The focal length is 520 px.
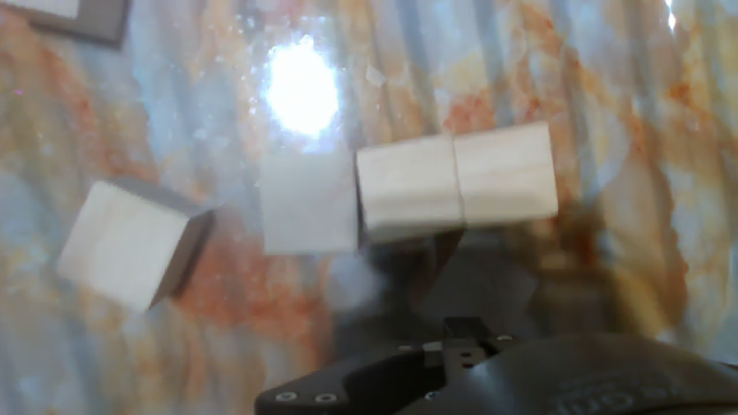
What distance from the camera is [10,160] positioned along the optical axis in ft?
0.97

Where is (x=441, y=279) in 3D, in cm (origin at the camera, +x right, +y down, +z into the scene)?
(3.3, 3.6, 26.8)

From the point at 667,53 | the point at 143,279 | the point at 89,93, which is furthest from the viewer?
the point at 667,53

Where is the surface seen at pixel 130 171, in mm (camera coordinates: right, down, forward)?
(-141, -22, 301)

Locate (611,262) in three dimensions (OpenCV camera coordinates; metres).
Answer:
(0.148, 0.033, 0.330)

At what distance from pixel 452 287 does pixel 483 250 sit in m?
0.03

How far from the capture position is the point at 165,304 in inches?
12.14

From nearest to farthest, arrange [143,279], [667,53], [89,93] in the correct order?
[143,279], [89,93], [667,53]

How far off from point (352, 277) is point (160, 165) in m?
0.13

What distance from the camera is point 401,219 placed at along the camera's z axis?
26.6 centimetres

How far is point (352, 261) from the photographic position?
316mm

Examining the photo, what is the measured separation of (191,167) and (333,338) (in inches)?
5.20

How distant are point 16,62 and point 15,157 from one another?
0.172 feet

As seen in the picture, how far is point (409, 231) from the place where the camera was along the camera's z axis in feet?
0.88

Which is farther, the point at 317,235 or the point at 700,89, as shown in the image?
the point at 700,89

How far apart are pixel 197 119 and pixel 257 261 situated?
0.09 metres

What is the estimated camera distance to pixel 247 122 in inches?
11.96

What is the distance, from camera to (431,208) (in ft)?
0.88

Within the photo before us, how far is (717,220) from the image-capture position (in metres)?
0.33

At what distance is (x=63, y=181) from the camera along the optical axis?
29.8cm

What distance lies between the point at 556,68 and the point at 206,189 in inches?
8.69

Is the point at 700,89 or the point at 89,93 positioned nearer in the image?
the point at 89,93

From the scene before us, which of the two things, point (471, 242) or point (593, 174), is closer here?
point (471, 242)
